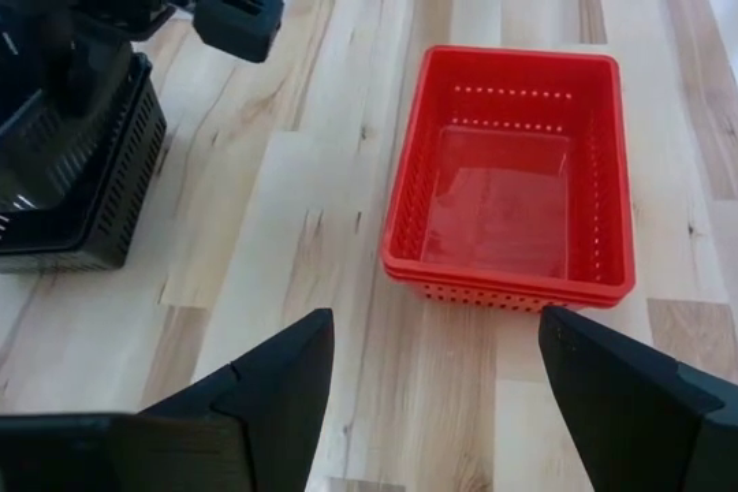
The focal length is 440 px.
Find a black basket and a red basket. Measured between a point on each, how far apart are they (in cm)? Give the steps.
Black basket: at (70, 238), depth ~ 25.0 cm
Red basket: at (507, 238), depth ~ 28.5 cm
Offset across the image ~ 25.8 cm
Depth offset = 28.5 - 25.0 = 3.5 cm
Total distance = sqrt(offset across the image**2 + depth offset**2) = sqrt(25.8**2 + 3.5**2) = 26.0 cm
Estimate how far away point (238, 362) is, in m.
0.076
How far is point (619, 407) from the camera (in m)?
0.074
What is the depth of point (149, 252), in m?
0.305
